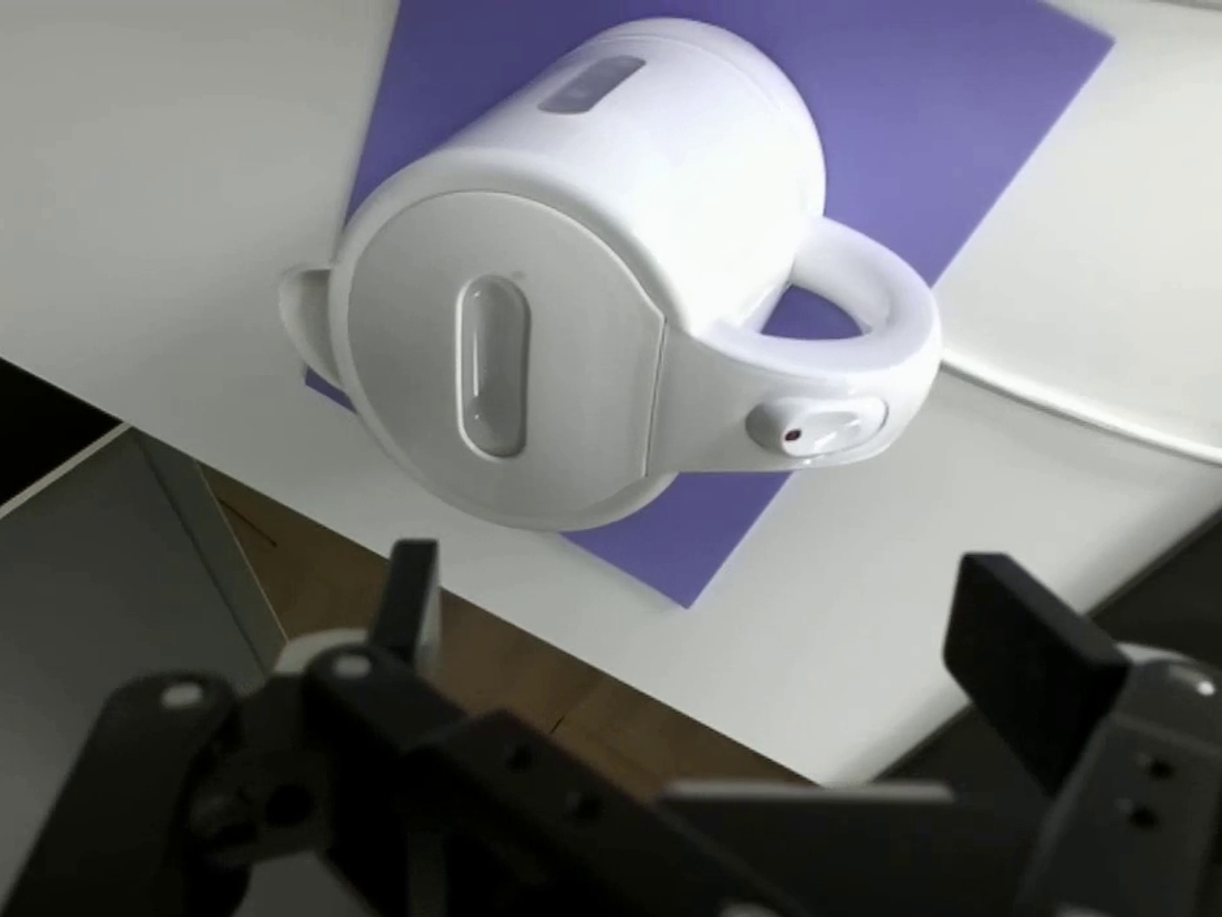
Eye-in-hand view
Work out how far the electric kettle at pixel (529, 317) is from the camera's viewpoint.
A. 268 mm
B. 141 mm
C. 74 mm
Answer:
A
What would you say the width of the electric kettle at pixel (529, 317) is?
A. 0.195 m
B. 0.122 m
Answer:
B
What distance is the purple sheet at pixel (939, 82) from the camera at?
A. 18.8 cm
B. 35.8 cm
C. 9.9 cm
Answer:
B
